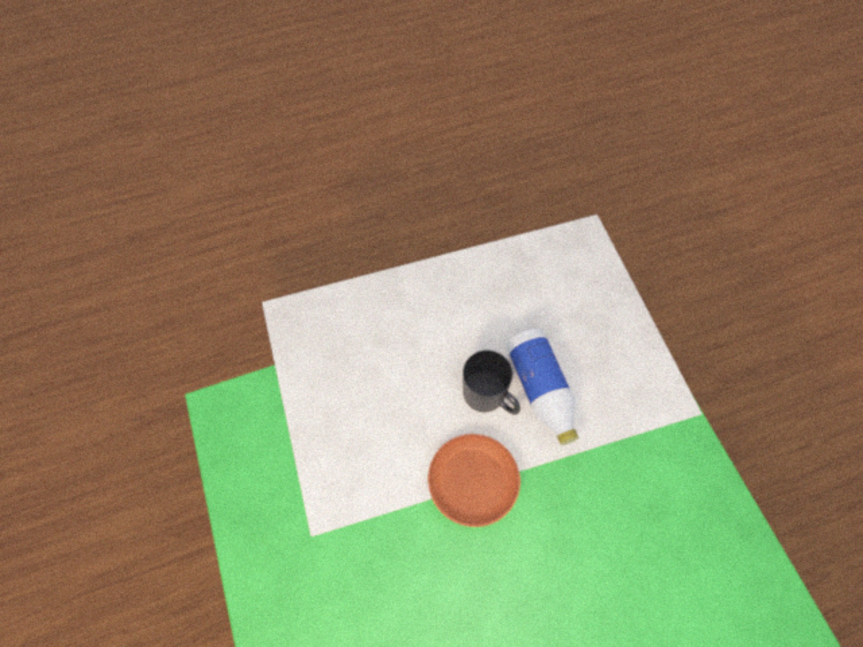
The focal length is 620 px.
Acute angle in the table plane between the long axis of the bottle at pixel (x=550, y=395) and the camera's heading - 18 degrees
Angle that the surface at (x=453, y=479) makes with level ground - 0 degrees
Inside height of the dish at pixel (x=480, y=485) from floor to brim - 20 mm
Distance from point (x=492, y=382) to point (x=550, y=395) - 104 mm
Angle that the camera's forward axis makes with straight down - 27 degrees
